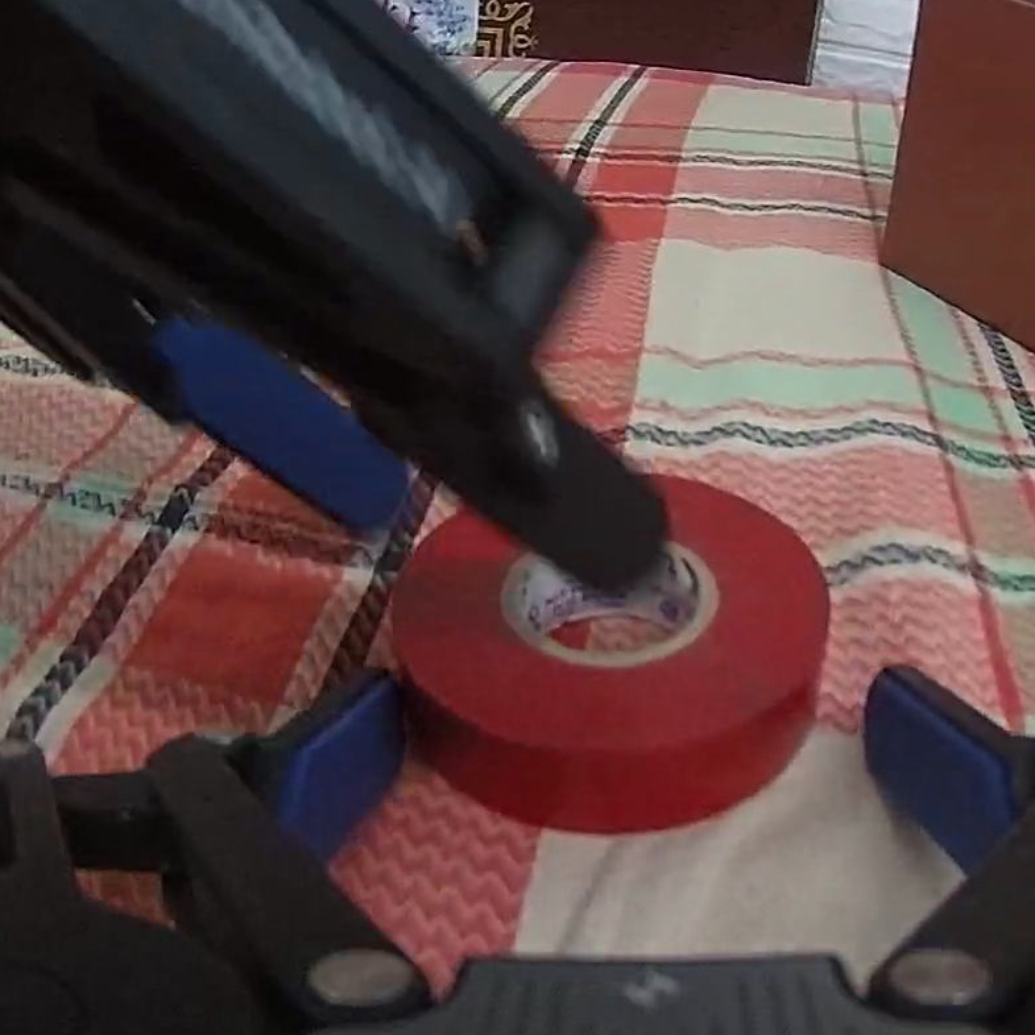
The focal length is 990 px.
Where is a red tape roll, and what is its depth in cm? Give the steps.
Position in the image: (658, 736)
Edges: (411, 697), (827, 625)
Apparent span = √((827 − 411)² + (697 − 625)²) = 422 px
Real span ≈ 5.8 cm
Depth = focal length × real span ÷ apparent span = 990 × 5.8 ÷ 422 = 13.6 cm
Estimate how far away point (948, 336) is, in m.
0.291
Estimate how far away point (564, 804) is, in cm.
13.0
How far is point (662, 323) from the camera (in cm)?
28.1
